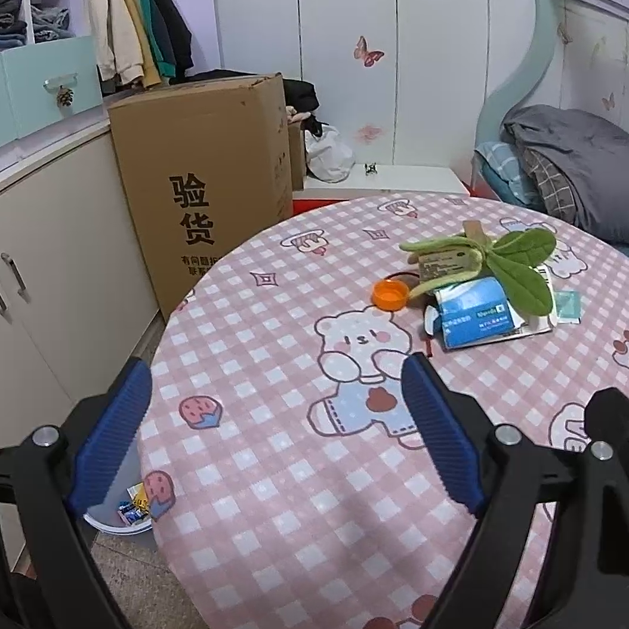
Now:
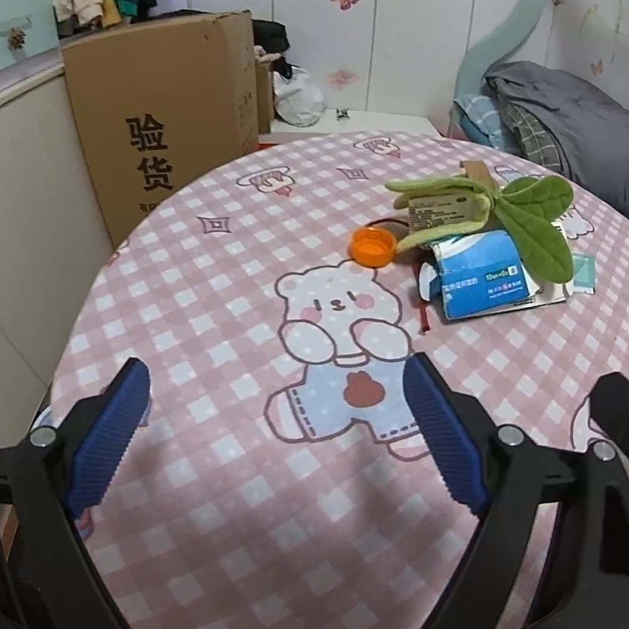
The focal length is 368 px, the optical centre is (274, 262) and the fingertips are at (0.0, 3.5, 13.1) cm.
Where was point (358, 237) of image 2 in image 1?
[379, 287]
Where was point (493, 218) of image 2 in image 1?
[485, 267]
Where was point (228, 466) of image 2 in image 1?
[281, 453]
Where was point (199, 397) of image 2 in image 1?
[259, 406]
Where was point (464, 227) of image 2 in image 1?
[461, 276]
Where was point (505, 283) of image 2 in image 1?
[493, 318]
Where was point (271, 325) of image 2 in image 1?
[312, 355]
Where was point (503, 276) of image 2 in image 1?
[492, 313]
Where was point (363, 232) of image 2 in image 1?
[382, 283]
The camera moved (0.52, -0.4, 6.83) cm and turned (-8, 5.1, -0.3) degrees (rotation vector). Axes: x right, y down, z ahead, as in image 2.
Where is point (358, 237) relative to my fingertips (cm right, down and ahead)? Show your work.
Match in image 1: (379, 287)
Lens distortion: too large to triangulate
Depth by eye ≈ 24.1 cm
Right of the camera = (x - centre x) × depth / focal length = (358 - 274) × 24.1 / 368 = 5.5 cm
Down from the camera = (y - centre y) × depth / focal length = (237 - 262) × 24.1 / 368 = -1.6 cm
From the fingertips = (right, down, depth) - fingertips = (5.5, -1.6, 24.1) - (0.0, 3.5, 13.1) = (5.5, -5.1, 11.0) cm
Is that point where the fingertips would close? no
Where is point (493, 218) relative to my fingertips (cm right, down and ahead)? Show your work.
Match in image 1: (485, 267)
Lens distortion: noticeable, but triangulation still works here
Corrected for the turn = (485, 267) rotated by (8, -5.1, 0.3) degrees = (445, 217)
Shift in x = 445 - 493 = -48 px
Pixels from centre = 445 - 274 = 171 px
Depth = (focal length × move right - pixels from centre × move ahead) / shift = (368 × 0.52 - 171 × 6.83) / (-48) = (191.36 - 1167.93) / (-48) = -976.57 / (-48) = 20.3 cm
Right of the camera ≈ 13.9 cm
Down from the camera ≈ -2.8 cm
From the fingertips = (right, down, depth) - fingertips = (13.9, -2.8, 20.3) - (0.0, 3.5, 13.1) = (13.9, -6.3, 7.2) cm
Is that point where the fingertips would close? no
